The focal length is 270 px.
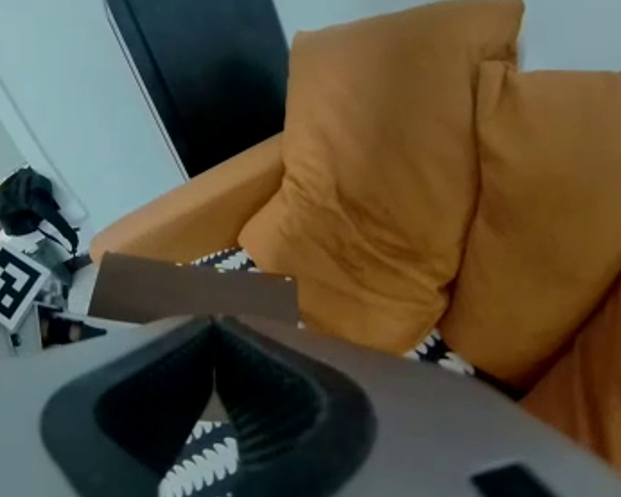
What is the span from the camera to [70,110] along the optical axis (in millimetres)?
749

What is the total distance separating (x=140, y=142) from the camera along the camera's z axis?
1015mm

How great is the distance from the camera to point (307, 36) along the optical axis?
16.33 inches

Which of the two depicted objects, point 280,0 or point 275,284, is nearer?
point 275,284

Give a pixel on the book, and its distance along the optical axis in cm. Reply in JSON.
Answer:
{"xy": [194, 289], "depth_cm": 26.2}

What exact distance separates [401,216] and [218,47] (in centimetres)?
57.1

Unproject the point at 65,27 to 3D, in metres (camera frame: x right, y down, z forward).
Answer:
(-0.942, -0.889, 0.544)

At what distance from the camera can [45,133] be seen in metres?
0.731

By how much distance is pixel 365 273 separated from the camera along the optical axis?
1.284 ft

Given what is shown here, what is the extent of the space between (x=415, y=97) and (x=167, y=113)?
0.543 metres

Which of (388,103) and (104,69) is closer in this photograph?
(388,103)

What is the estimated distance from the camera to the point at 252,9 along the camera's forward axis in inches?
20.24

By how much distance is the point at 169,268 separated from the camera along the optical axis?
25.7cm

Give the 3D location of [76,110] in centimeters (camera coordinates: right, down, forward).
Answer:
(-99.0, -57.8, 76.3)

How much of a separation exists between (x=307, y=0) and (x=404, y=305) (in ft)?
2.099

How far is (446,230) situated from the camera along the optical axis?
336mm

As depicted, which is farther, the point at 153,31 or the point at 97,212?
the point at 97,212

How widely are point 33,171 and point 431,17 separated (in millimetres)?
1495
